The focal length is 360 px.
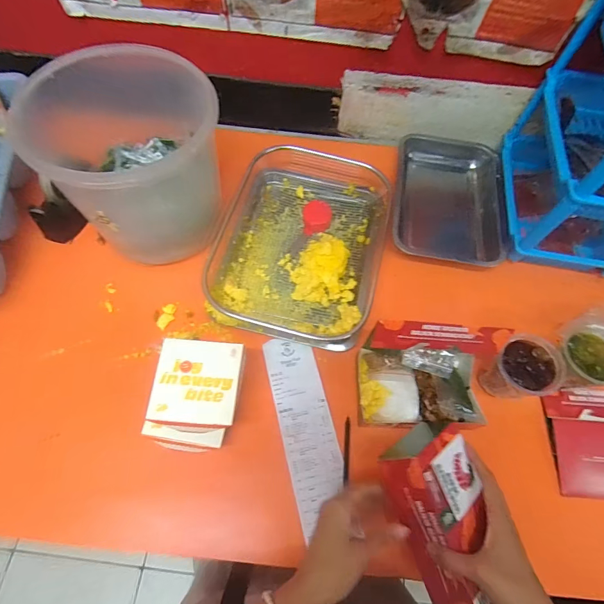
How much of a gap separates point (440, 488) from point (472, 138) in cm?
78.1

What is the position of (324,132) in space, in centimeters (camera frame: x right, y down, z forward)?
(5.1, -39.5, 84.4)

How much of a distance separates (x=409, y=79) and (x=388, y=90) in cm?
4.4

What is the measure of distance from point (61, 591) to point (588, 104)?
196.0cm

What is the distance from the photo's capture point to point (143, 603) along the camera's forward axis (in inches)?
43.79

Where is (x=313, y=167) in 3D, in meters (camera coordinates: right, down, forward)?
(0.023, -0.274, 0.741)

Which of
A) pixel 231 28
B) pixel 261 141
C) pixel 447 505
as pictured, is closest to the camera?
pixel 447 505

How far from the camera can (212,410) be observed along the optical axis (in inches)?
18.19

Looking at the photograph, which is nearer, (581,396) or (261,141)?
(581,396)

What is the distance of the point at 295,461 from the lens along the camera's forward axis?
1.735 feet

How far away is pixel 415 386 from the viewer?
54.5 centimetres

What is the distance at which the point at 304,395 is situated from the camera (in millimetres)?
570

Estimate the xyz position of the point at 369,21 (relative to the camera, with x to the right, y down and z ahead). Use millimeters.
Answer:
(116, -486, 628)

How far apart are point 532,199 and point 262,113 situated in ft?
2.029

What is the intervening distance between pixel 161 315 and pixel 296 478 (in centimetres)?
34.2

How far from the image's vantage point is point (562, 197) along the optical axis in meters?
0.565

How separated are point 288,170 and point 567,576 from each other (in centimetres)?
87.5

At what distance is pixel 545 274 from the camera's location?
0.675 metres

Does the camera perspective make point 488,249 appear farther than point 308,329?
Yes

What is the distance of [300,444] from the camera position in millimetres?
538

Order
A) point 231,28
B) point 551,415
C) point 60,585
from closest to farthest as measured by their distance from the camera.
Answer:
point 551,415 < point 231,28 < point 60,585

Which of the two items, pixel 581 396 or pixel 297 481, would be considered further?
pixel 581 396

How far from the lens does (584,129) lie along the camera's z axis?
68.8 centimetres
